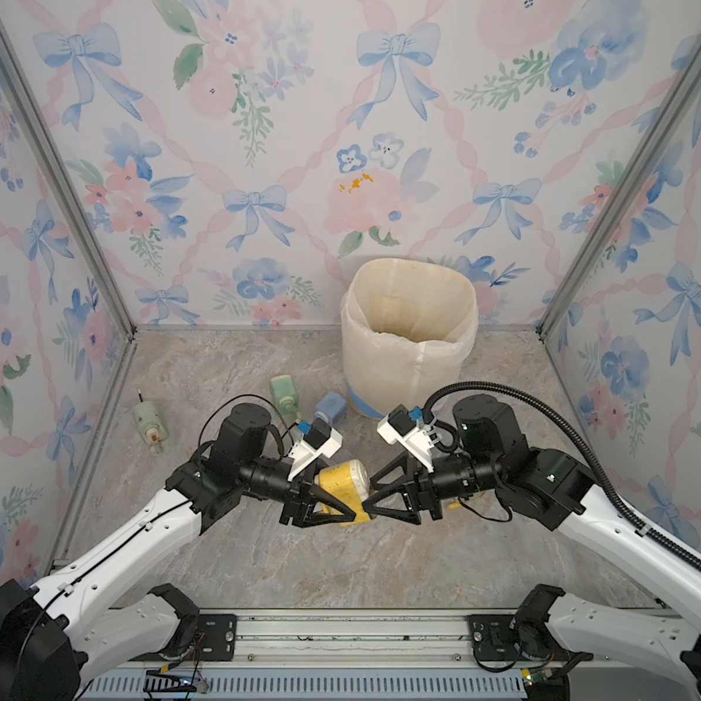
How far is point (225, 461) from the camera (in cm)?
59.2
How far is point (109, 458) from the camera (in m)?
0.98
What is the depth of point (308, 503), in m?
0.60
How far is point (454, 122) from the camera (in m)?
0.86
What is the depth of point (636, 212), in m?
0.93
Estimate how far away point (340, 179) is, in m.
0.94
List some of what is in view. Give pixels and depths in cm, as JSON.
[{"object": "pale green pencil sharpener", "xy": [151, 425], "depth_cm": 94.3}]
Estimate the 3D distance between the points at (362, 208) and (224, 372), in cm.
52.5
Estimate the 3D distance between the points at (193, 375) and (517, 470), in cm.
81.9
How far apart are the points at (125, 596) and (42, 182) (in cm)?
82.6
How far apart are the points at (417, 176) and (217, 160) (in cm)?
42.7
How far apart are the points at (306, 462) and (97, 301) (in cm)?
80.5
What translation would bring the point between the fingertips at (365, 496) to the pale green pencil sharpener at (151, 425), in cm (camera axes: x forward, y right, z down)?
30.7, -42.7, -6.6
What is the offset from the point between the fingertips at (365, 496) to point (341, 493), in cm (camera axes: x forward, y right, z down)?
-2.5, -3.7, -1.0
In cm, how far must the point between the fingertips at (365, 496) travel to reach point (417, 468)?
9.6
